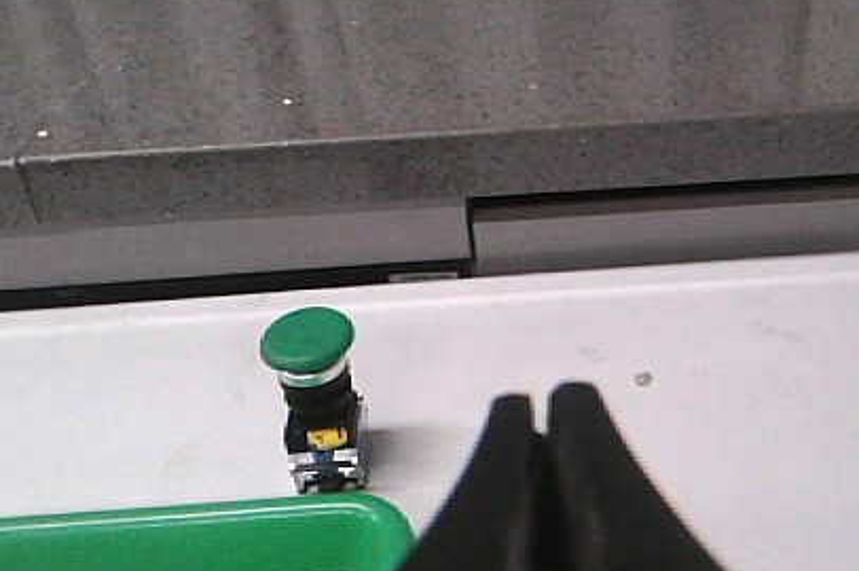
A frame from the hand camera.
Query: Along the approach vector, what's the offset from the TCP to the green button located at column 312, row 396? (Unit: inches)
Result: 11 in.
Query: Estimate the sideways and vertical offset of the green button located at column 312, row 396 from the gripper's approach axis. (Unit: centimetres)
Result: 10 cm to the left, then 16 cm down.
